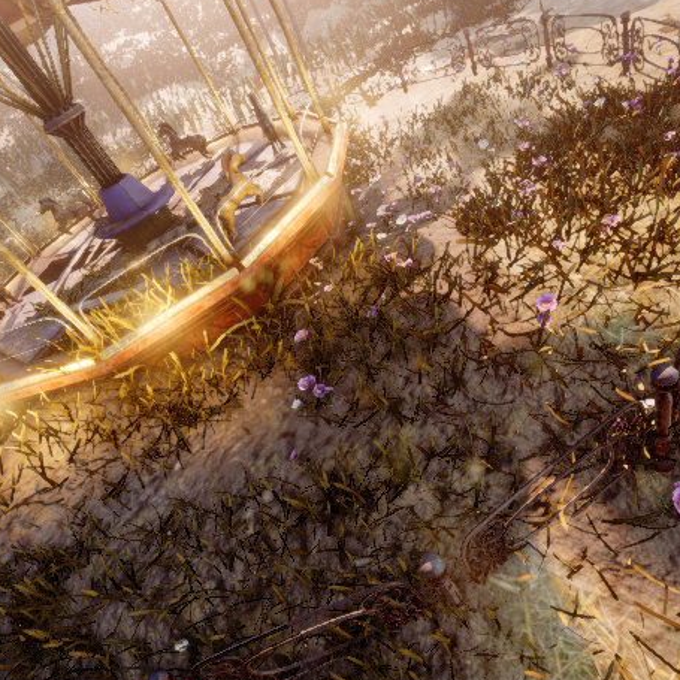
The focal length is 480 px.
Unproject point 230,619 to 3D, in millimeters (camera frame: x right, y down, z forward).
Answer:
(-873, 2246, 3733)

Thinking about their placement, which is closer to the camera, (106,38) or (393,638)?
(393,638)

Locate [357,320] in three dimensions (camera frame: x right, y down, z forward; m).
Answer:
(0.22, -0.22, 5.74)

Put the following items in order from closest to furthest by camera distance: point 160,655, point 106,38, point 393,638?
point 393,638 < point 160,655 < point 106,38

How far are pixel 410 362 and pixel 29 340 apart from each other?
6.25m

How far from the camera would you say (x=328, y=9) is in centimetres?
2494

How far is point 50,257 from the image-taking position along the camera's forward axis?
424 inches

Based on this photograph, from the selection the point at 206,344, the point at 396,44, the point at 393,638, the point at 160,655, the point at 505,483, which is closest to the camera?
the point at 393,638

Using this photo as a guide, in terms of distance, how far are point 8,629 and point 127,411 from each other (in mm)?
2419

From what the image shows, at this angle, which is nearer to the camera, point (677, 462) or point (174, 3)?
point (677, 462)

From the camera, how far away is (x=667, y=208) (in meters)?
4.92

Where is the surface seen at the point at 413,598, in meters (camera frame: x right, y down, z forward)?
(0.52, 1.83, 3.28)

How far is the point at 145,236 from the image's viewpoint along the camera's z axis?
338 inches

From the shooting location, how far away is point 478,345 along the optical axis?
4581 mm

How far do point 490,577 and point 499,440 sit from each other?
113 cm

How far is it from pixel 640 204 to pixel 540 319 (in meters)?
2.65

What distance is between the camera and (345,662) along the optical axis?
3.47 meters

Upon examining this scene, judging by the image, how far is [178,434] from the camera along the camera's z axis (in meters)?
5.27

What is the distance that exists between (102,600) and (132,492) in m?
1.15

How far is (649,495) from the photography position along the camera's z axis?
372 centimetres

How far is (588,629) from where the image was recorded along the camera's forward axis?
3.03 m

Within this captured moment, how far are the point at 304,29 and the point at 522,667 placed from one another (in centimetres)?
2873
